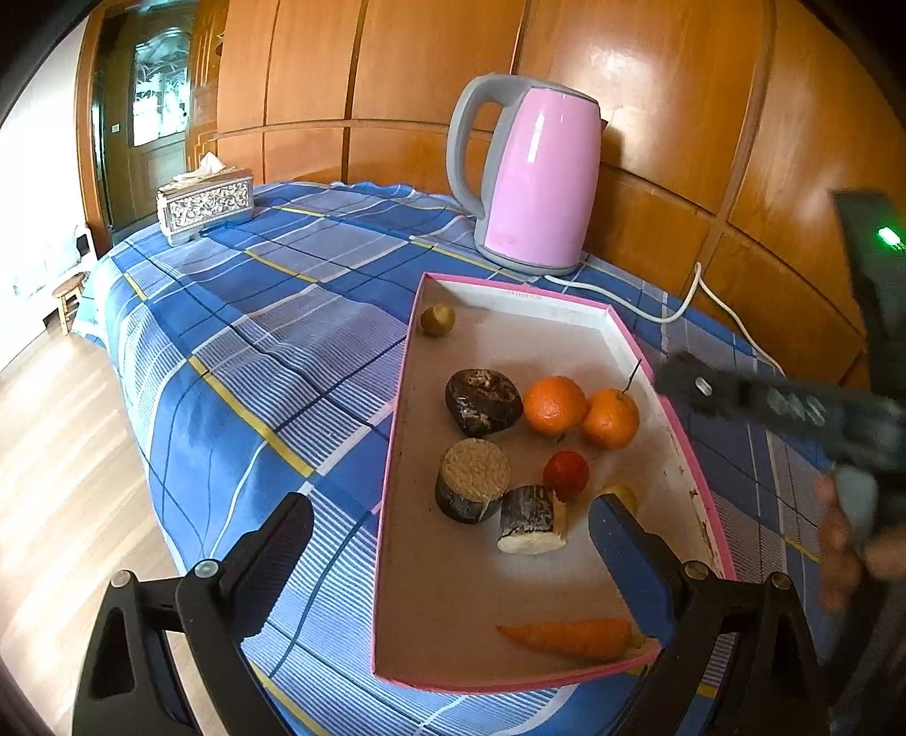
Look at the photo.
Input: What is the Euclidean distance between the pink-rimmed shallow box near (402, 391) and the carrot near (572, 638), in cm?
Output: 15.7 centimeters
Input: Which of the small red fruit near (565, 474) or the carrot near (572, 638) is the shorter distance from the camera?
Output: the carrot
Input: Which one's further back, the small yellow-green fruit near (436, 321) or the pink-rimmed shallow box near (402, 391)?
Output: the small yellow-green fruit
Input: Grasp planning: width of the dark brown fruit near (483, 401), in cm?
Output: 4.4 centimeters
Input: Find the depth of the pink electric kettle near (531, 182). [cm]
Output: 33.1 centimeters
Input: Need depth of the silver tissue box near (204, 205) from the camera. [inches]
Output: 15.7 inches
